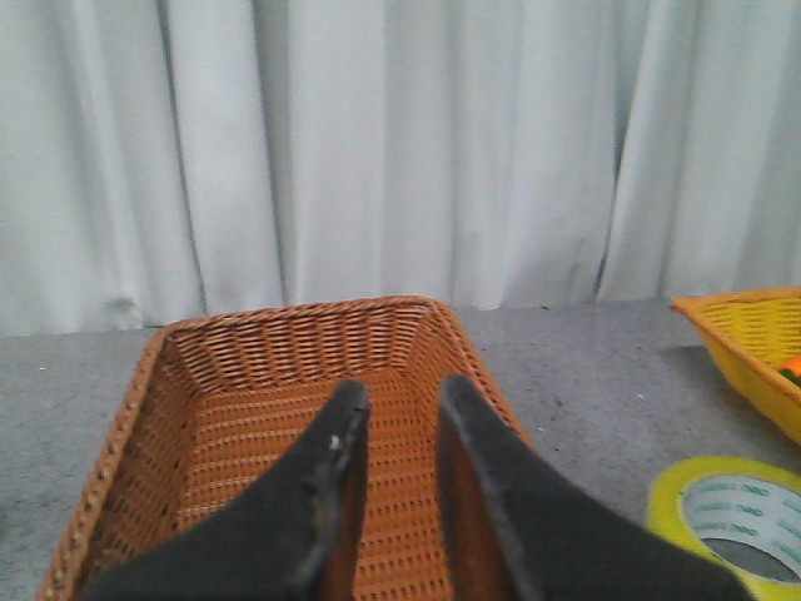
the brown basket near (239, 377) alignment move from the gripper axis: left 12.9 cm / down 18.8 cm
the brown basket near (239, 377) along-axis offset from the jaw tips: 35.7 cm
